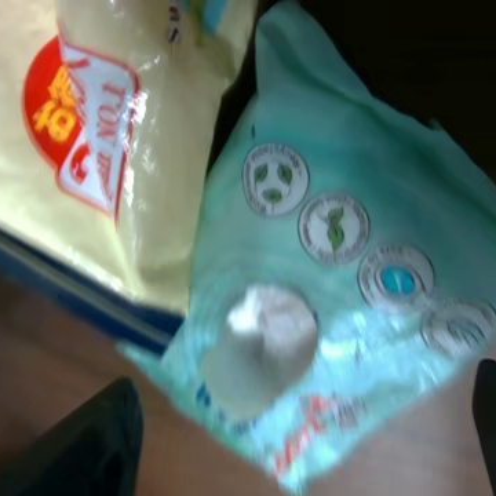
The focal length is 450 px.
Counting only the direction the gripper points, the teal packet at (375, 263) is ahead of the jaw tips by 9 mm.
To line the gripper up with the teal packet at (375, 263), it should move 16 mm right and 30 mm up.
